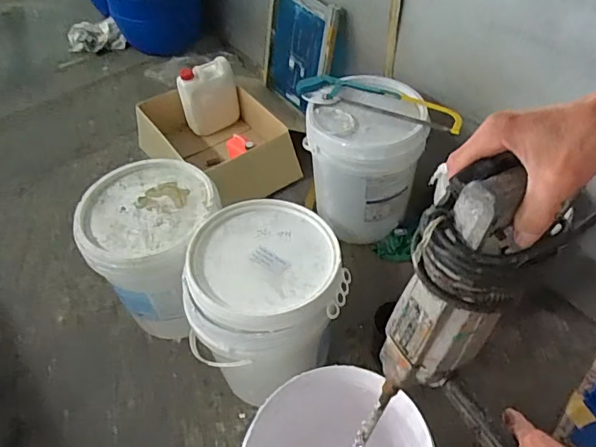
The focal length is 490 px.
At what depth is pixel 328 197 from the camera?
1387 millimetres

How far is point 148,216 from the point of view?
1.154 metres

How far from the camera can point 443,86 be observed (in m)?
1.232

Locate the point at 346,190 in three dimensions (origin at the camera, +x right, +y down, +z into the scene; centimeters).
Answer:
(13.7, -9.4, 133.6)

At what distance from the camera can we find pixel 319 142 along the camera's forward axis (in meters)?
1.272

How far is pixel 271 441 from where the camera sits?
3.096 ft

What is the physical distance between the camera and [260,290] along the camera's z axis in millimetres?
946

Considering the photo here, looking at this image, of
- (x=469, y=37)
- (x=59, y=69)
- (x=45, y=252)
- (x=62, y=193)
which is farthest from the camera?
(x=59, y=69)

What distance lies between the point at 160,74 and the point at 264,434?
1.548 meters

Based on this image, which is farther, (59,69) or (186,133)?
(59,69)

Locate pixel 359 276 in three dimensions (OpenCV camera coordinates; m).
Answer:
(0.167, 0.139, 1.302)

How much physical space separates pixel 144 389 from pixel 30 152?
93.6cm

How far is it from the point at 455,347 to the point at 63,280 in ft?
4.478

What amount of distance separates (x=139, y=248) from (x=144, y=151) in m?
0.781

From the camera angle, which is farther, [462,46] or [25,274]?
[25,274]

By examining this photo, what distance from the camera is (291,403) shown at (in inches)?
38.89

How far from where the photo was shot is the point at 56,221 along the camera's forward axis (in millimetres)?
1556

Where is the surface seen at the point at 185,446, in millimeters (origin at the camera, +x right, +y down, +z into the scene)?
(-249, 500, 1180)

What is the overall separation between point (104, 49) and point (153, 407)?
5.466ft

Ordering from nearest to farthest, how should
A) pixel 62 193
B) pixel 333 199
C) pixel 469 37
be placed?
1. pixel 469 37
2. pixel 333 199
3. pixel 62 193

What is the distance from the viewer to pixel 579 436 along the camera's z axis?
42.18 inches

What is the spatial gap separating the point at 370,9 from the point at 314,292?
0.860 m

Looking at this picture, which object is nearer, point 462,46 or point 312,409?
point 312,409
